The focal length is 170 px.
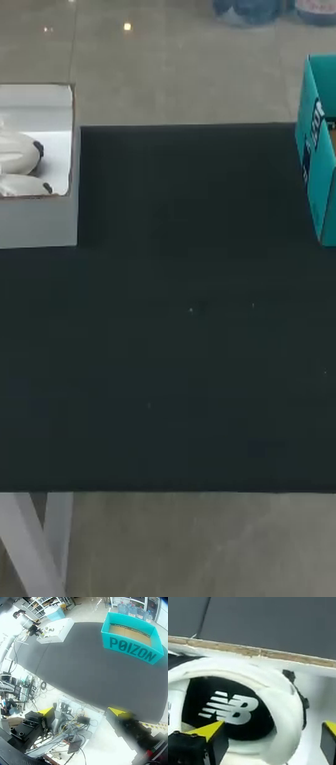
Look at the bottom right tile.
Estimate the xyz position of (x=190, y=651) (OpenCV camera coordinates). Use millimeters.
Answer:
(-46, -21, 118)

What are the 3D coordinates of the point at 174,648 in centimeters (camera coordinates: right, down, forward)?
(-6.3, -2.4, 12.3)

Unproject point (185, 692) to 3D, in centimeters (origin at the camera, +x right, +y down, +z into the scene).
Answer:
(-5.6, 1.1, 13.3)

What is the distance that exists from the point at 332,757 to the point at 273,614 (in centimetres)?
17.0

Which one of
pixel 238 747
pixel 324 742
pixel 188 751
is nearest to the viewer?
pixel 188 751

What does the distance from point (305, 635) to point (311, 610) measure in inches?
1.36

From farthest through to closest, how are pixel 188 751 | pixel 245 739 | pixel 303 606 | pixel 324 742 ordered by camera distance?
pixel 303 606
pixel 245 739
pixel 324 742
pixel 188 751

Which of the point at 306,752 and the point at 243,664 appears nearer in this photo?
the point at 243,664

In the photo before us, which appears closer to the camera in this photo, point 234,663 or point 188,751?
point 188,751

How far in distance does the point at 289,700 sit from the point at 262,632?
115 mm

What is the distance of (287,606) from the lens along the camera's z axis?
189 mm

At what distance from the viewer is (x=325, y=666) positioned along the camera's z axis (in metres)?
0.10

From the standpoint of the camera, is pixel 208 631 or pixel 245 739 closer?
pixel 245 739

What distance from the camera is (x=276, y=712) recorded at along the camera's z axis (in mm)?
105

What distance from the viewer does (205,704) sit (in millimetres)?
167

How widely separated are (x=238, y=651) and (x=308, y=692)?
123 mm

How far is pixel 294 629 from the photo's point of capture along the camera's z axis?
19.2 cm

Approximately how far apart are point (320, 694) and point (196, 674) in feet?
0.46

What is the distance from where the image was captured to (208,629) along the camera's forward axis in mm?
203

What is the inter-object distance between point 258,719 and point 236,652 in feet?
0.26

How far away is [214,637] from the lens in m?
0.20

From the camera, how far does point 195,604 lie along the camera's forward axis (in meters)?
0.20

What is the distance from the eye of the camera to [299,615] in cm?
18.9
